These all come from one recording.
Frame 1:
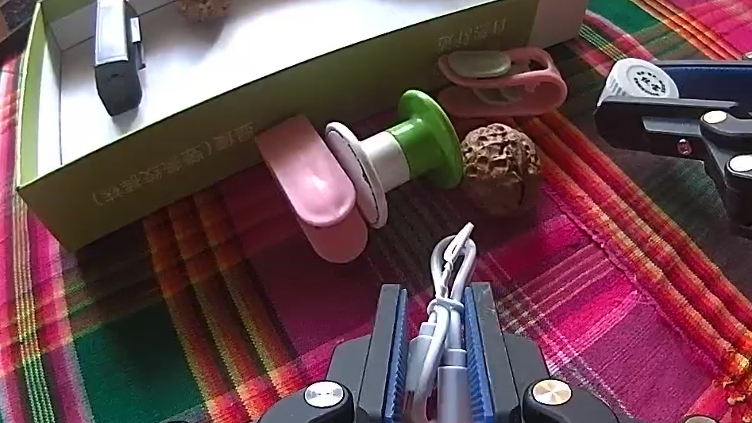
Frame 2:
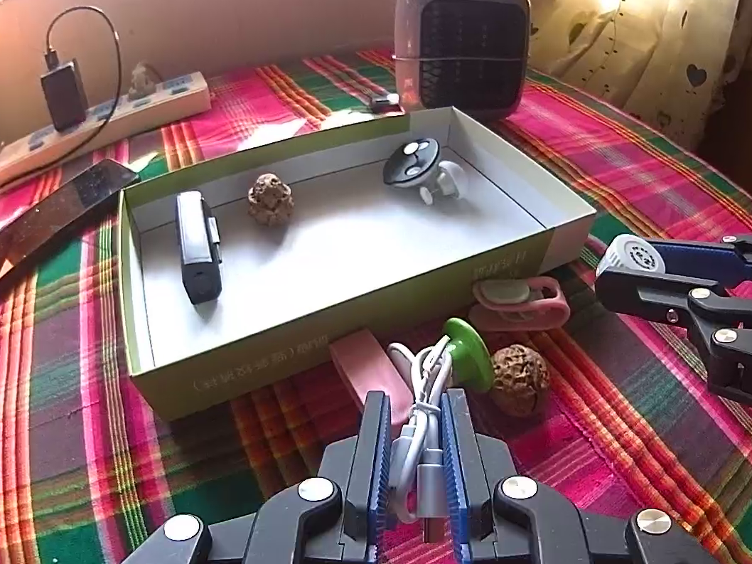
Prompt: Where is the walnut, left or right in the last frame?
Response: right

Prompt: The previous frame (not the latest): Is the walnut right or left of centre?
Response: right

